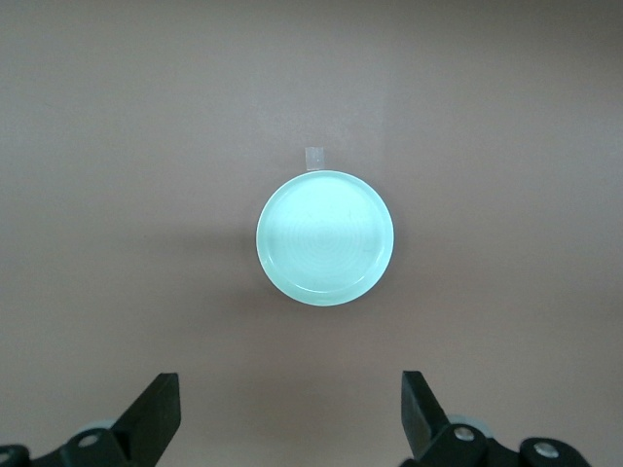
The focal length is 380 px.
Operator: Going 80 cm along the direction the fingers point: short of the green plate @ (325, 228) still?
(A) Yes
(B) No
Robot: B
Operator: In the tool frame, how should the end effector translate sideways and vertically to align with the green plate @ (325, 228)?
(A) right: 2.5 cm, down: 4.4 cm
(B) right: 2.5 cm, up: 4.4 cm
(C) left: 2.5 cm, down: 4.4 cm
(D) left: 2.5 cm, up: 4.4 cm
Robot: B
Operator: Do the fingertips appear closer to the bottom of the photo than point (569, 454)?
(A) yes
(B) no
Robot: B
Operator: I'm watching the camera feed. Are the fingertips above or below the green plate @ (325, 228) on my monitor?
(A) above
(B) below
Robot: B
